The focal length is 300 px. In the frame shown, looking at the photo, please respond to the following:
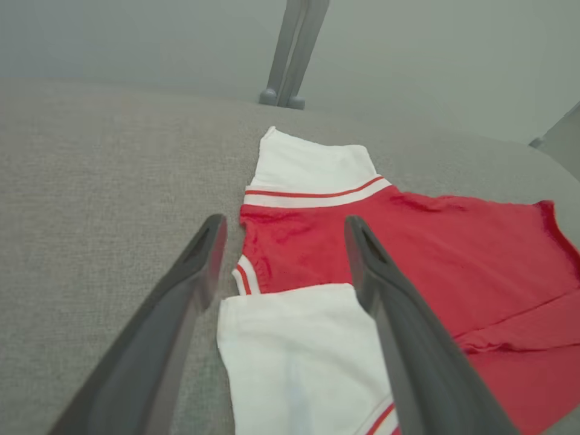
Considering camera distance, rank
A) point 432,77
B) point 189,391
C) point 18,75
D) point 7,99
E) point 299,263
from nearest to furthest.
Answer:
point 189,391 → point 299,263 → point 7,99 → point 18,75 → point 432,77

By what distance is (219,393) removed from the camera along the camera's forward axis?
17.4 centimetres

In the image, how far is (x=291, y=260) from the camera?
0.767ft

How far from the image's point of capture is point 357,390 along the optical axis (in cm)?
19.0

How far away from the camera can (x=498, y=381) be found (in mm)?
230

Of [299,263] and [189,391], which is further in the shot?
[299,263]

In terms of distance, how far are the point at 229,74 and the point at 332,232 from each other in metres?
0.527

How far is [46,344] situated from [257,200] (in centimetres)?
17.3

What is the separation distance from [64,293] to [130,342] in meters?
0.163

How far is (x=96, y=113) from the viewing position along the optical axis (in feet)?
0.959

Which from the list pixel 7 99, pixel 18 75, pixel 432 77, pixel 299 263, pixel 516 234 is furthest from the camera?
pixel 432 77

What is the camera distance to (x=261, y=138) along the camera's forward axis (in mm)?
327

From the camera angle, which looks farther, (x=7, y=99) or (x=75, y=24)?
(x=75, y=24)

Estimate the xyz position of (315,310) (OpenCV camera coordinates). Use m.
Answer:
(0.018, 0.065, 0.207)

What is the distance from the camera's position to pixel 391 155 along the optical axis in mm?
392

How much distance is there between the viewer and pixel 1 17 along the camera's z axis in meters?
0.454

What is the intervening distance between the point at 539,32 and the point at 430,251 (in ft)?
2.657

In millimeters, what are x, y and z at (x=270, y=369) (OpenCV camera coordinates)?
(-12, 93, 182)

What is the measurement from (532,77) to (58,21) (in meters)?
1.156

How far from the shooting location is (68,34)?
1.652 ft

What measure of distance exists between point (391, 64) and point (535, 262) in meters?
0.554

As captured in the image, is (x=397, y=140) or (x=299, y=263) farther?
(x=397, y=140)

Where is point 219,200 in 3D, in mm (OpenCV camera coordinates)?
(-62, -15, 259)
